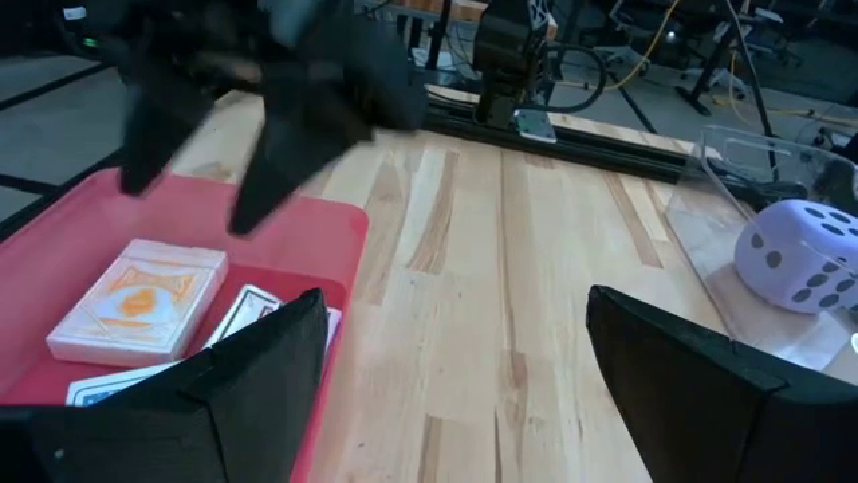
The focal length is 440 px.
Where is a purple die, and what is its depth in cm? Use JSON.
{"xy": [797, 246], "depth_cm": 37.1}
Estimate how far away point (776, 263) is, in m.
0.383
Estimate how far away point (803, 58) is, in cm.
394.2
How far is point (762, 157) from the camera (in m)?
0.495
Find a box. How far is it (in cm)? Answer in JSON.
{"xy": [129, 326], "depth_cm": 25.3}
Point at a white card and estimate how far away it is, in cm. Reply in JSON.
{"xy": [90, 389], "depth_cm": 20.4}
